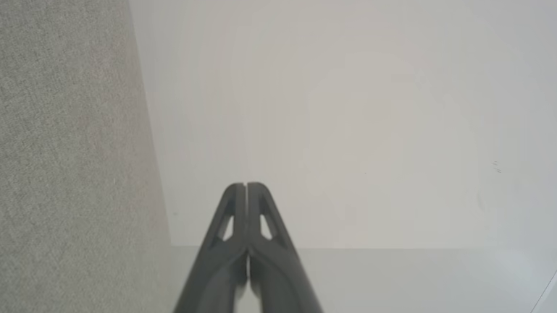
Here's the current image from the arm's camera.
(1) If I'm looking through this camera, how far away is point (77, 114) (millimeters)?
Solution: 244 millimeters.
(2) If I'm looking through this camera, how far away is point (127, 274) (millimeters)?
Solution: 331 millimeters.
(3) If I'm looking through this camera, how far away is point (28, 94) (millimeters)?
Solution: 191 millimeters.
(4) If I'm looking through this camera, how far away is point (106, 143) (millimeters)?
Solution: 289 millimeters.
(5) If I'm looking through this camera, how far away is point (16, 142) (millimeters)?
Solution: 181 millimeters.
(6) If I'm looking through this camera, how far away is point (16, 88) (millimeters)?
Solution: 181 millimeters.
